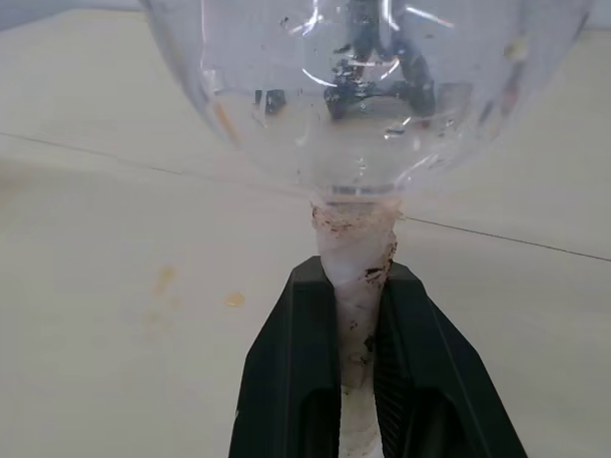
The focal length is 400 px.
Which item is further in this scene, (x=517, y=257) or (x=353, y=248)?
(x=517, y=257)

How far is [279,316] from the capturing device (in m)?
0.07

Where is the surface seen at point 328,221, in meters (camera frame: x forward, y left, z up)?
(0.069, -0.004, 0.001)

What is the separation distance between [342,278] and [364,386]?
0.03 meters

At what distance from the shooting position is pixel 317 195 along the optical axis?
0.231 feet

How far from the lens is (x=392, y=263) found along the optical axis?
0.08m

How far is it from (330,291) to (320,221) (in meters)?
0.01

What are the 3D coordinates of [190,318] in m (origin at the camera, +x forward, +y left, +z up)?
(0.171, 0.050, -0.039)

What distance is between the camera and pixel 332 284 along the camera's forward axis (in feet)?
0.24

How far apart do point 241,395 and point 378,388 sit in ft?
0.10

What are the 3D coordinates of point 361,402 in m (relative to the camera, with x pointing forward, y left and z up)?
(0.083, -0.012, -0.037)

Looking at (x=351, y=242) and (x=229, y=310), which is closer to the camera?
(x=351, y=242)

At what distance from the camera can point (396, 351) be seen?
0.06 m

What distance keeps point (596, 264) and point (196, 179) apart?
0.22 metres

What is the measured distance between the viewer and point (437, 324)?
0.07 metres

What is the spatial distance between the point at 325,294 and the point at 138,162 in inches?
9.32

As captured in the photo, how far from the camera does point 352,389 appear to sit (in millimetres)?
81

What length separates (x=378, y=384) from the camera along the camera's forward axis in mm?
76

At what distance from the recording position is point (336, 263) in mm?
72
